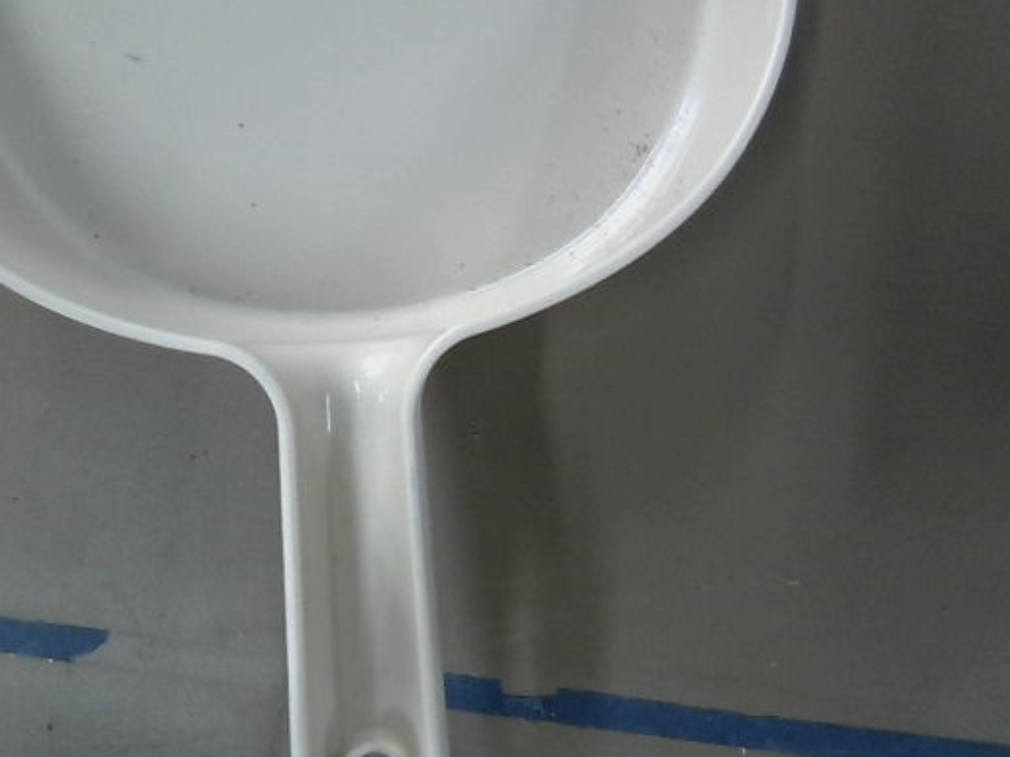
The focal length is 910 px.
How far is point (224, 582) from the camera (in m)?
0.256
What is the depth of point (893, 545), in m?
0.254
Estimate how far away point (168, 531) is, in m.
0.256
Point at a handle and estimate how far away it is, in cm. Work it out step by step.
Position in the image: (348, 706)
Edges: (287, 645), (434, 638)
Span in the image = sqrt((434 - 287)^2 + (645 - 638)^2) = 147 px
True span: about 2.9 cm
Depth = focal length * true span / span in the image = 910 * 2.9 / 147 = 18.0 cm
